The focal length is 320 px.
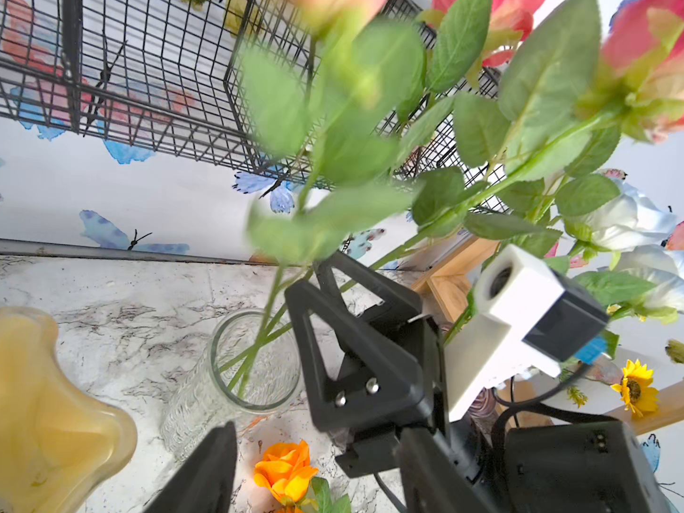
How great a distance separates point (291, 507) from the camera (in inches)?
13.50

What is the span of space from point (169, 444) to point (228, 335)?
0.159m

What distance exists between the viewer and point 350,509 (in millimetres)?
389

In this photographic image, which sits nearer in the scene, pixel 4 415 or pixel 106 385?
pixel 4 415

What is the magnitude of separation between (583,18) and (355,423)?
0.196m

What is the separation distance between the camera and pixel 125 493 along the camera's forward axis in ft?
0.934

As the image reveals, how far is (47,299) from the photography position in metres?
0.330

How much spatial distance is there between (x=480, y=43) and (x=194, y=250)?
1.427ft

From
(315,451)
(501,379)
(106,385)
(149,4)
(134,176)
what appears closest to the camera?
(501,379)

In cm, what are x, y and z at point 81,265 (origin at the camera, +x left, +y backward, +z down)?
(32.4, -36.9, 1.1)

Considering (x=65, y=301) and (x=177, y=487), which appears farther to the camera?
(x=65, y=301)

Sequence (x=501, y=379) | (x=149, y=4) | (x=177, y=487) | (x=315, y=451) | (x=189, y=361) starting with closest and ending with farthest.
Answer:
(x=177, y=487)
(x=501, y=379)
(x=149, y=4)
(x=189, y=361)
(x=315, y=451)

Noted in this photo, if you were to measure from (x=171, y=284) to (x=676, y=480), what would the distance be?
929 millimetres

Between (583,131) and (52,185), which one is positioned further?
(52,185)

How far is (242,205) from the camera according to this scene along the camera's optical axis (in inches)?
17.47

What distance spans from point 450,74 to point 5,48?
12.87 inches

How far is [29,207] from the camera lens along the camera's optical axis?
33.5cm

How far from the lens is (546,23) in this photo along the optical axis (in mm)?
154

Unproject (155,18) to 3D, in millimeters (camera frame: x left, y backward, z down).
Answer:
(153, -251, -182)

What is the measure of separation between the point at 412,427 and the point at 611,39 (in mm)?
183

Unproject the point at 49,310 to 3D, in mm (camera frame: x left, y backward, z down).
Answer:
(325, -327, 56)

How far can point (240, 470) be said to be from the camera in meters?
0.353

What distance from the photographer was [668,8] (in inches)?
5.38
